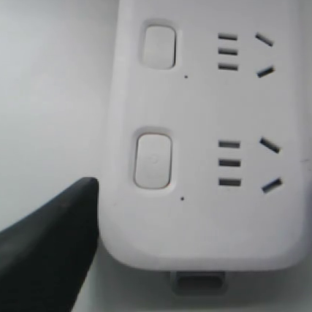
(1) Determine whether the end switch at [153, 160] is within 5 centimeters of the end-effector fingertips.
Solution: yes
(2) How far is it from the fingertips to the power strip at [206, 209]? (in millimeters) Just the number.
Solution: 8
